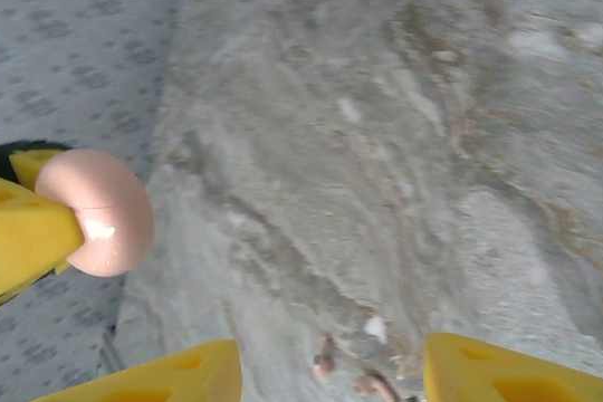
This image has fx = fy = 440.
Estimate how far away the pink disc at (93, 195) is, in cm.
16.1
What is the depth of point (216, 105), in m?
0.555
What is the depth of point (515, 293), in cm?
25.3
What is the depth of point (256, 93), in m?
0.487
